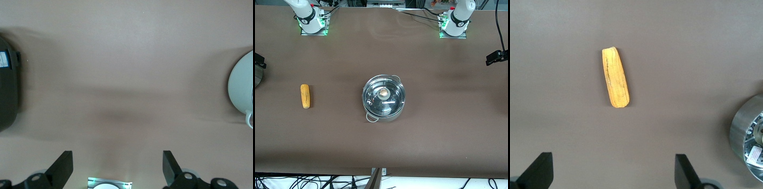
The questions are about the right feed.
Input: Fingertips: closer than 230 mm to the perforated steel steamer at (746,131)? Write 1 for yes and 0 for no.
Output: 0
